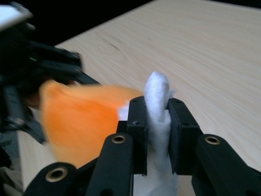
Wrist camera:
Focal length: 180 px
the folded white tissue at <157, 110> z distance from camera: 8.9 centimeters
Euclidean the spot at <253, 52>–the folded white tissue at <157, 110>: 32.5 centimeters
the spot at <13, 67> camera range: 19.7 centimeters
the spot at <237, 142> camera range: 20.8 centimeters
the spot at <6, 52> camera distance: 18.1 centimeters
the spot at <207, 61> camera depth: 33.0 centimeters
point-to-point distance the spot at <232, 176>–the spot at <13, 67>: 22.2 centimeters
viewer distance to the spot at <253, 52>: 31.7 centimeters
